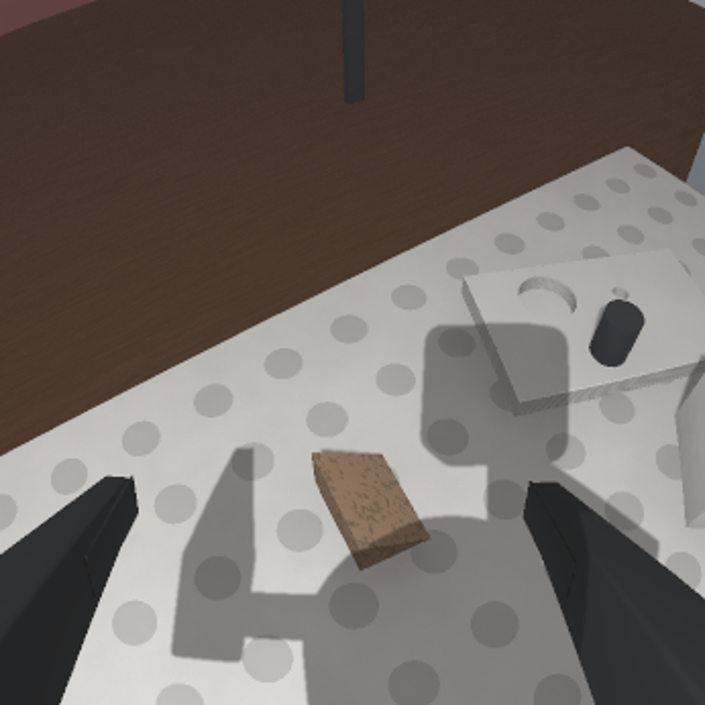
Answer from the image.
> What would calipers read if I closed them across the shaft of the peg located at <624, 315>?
2.6 centimetres
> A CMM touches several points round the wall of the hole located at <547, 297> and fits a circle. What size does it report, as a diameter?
4.1 centimetres
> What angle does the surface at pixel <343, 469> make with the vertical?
51°
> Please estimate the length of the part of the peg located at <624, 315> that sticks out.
3.4 centimetres
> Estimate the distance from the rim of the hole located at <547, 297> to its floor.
1.3 centimetres
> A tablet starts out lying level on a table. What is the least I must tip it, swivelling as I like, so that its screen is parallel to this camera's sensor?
39°
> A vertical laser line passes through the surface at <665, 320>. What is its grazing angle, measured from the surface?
90°
